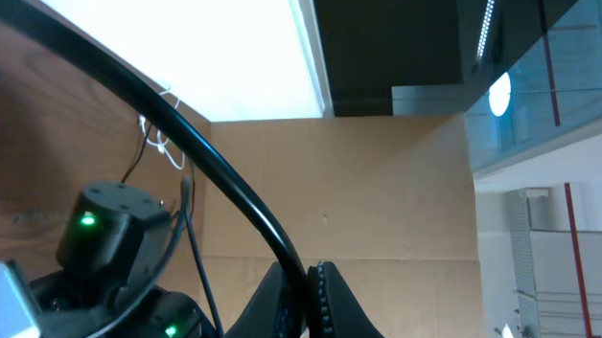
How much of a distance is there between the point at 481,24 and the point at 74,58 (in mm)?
740

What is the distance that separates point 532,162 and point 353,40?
1.517 meters

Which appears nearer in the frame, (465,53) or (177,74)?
(177,74)

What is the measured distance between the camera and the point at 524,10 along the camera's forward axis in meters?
0.575

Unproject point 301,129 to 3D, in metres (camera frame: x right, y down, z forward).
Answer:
(0.002, -0.120, 0.955)

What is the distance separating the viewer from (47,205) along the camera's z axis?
45.4cm

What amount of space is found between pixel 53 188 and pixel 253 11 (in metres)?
0.399

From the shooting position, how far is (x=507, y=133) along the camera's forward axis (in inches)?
112.57

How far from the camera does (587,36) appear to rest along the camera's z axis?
1.983 metres

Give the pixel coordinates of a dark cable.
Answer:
[237, 201]

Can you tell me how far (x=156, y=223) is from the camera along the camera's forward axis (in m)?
0.252

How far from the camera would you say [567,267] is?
2.530 metres

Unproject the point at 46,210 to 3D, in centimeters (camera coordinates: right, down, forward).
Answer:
(-36.9, 6.0, 45.2)

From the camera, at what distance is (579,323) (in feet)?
7.973

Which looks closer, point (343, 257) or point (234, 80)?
point (234, 80)

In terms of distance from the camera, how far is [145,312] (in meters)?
0.262

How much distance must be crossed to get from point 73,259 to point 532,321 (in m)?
3.516

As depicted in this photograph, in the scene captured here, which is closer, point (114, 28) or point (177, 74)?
point (114, 28)
